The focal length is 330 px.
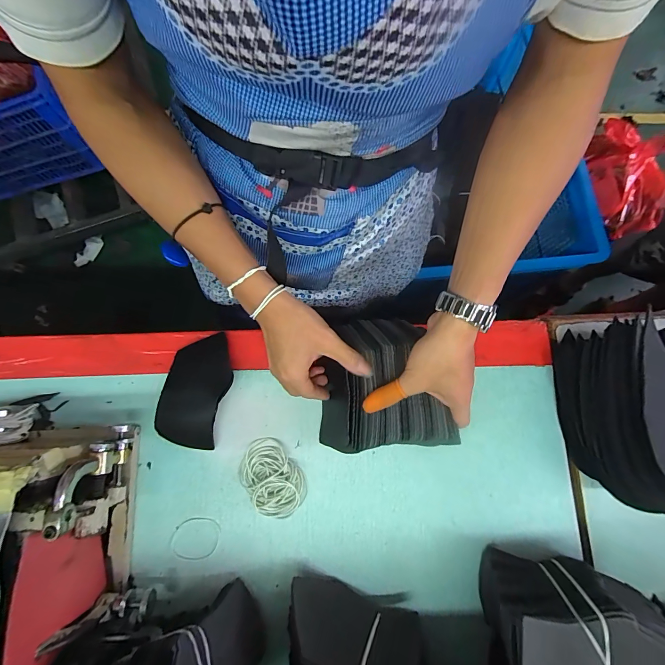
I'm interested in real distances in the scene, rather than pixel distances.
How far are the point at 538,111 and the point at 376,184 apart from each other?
136 millimetres

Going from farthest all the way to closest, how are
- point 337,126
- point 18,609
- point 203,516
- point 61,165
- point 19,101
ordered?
point 61,165, point 19,101, point 203,516, point 18,609, point 337,126

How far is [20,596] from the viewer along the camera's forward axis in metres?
0.278

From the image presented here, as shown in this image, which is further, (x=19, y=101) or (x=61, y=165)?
(x=61, y=165)

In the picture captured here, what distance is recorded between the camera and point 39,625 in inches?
11.60

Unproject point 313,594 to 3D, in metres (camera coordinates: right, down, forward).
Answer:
(-0.020, 0.285, 0.361)

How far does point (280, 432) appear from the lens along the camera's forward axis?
0.423 metres

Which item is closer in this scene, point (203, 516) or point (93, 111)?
point (93, 111)

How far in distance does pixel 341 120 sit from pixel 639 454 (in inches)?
16.16

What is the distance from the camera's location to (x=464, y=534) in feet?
1.304

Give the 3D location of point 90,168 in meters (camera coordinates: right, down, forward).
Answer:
(-0.904, -0.612, 1.240)

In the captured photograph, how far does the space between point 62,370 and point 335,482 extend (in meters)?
0.389

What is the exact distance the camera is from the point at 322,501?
15.92 inches

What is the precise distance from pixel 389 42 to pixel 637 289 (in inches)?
56.78

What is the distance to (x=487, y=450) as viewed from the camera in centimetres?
42.0

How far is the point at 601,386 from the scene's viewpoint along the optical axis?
0.358m

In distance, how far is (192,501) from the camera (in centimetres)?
40.5

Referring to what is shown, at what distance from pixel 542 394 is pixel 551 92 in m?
0.333

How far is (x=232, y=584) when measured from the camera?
1.235 feet

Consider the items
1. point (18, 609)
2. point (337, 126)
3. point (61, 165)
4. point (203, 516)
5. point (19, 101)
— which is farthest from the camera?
point (61, 165)

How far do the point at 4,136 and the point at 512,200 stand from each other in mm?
1477

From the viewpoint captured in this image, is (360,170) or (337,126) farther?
(360,170)

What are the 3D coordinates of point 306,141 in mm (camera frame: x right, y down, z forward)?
(-21, -151, 263)
